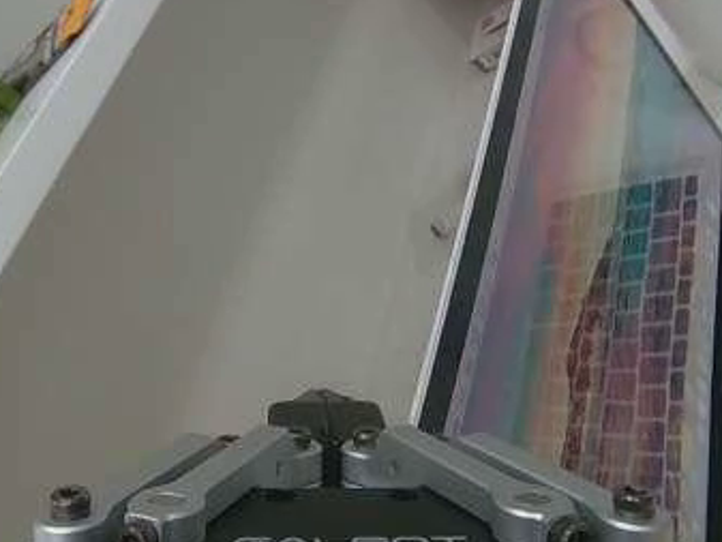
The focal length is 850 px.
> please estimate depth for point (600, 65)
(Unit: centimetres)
40.2 centimetres.
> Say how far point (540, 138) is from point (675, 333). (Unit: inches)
4.8 inches.
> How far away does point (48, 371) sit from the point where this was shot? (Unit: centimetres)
51.2 centimetres.
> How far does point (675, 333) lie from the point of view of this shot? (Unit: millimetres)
400 millimetres.
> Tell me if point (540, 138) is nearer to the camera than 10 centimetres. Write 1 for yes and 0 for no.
0
